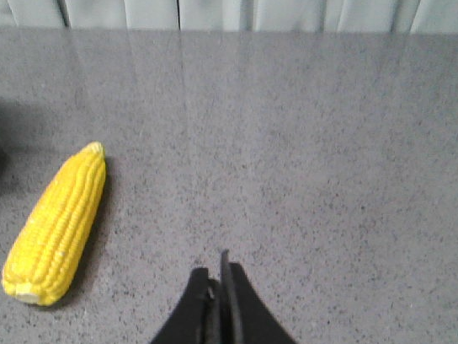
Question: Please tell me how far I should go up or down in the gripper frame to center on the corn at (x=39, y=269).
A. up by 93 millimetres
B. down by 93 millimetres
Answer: B

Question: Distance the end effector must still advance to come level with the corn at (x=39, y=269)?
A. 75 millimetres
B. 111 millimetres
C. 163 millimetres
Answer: C

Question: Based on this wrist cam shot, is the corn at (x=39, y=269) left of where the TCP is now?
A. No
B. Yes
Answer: B

